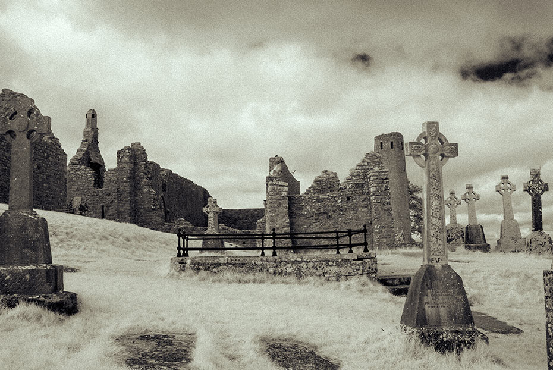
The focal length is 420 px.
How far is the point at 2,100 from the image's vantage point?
69.4 feet

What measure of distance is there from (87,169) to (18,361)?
88.9 ft

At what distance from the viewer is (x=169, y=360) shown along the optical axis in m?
4.83

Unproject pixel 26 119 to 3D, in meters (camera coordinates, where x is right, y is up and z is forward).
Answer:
(-4.32, 1.12, 7.23)

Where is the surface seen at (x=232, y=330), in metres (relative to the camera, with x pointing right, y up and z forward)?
(-0.65, -2.17, 6.25)

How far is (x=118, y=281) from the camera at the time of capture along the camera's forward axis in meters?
10.2

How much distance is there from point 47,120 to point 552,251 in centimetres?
1917

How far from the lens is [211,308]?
25.3 ft

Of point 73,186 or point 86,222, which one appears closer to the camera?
point 86,222

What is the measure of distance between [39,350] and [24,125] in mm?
4148

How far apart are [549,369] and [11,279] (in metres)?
7.07

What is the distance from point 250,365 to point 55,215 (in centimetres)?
1681

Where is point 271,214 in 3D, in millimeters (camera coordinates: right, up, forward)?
(-218, -1269, 18047)

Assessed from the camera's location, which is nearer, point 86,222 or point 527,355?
point 527,355

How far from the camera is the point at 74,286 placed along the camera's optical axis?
8922mm

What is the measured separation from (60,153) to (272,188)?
1400 centimetres

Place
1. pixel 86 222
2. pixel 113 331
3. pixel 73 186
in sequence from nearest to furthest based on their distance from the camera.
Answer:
pixel 113 331 → pixel 86 222 → pixel 73 186

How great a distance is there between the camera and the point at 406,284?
11086 mm

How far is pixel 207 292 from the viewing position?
9.41 meters

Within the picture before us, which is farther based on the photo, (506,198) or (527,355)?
(506,198)

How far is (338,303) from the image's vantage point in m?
8.91

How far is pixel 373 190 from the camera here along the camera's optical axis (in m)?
17.2

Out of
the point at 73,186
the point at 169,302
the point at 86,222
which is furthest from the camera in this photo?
the point at 73,186
